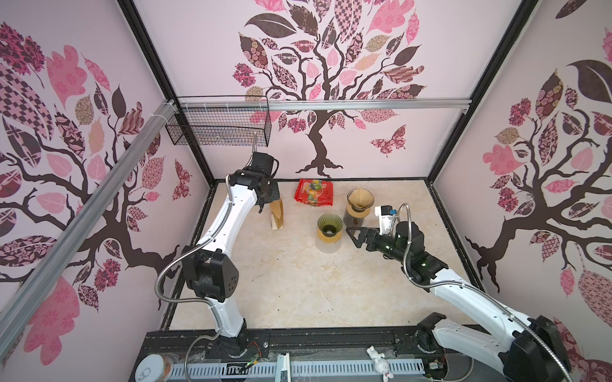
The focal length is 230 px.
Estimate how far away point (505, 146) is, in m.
0.808
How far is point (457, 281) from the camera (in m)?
0.534
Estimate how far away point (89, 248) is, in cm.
58.2
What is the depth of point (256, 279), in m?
0.896
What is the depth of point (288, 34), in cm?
76.6
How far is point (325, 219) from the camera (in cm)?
91.5
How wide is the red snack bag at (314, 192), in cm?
18.6
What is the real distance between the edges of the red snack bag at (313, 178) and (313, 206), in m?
0.154
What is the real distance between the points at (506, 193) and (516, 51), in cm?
47.2
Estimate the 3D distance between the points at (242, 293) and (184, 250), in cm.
46.0
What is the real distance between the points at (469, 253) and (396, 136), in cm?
61.7
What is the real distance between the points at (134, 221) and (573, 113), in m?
1.287
